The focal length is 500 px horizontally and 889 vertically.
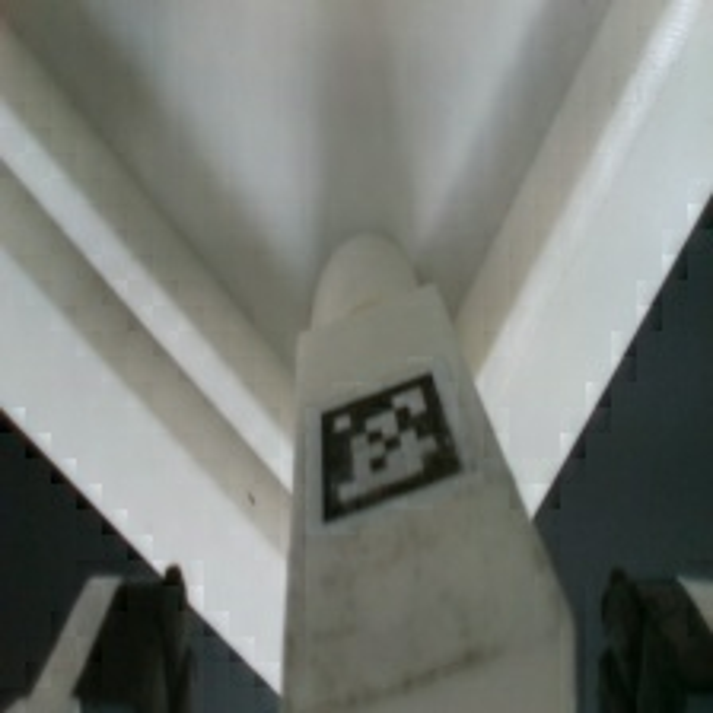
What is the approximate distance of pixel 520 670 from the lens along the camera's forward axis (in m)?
0.051

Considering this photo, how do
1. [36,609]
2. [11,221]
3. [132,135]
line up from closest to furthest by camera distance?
1. [11,221]
2. [132,135]
3. [36,609]

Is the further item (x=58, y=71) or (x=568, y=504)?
(x=568, y=504)

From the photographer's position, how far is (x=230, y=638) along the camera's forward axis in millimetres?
133

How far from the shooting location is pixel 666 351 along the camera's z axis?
15.4 centimetres

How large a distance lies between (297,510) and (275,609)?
66 millimetres

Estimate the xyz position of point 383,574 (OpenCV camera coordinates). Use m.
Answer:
(0.003, 0.015, 0.060)

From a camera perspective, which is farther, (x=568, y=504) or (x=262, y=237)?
(x=568, y=504)

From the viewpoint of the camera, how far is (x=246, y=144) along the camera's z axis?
0.438ft

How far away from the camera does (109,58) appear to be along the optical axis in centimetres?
12.8

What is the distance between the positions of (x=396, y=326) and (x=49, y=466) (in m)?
0.115

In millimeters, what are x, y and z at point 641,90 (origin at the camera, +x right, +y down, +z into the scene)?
(61, -32, 110)

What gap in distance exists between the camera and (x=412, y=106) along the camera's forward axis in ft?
0.441

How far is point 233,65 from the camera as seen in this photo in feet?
0.426

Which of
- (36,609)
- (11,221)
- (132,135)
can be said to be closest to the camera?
(11,221)

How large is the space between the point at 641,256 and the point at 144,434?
119 millimetres

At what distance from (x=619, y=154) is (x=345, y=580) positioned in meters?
0.089

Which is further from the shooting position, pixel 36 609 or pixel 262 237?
pixel 36 609

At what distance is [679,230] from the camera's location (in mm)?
117

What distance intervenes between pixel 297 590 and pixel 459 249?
0.093 meters

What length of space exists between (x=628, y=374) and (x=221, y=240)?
123mm

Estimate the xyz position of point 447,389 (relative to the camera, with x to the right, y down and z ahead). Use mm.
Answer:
(14, 4, 83)

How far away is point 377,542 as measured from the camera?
0.064 metres
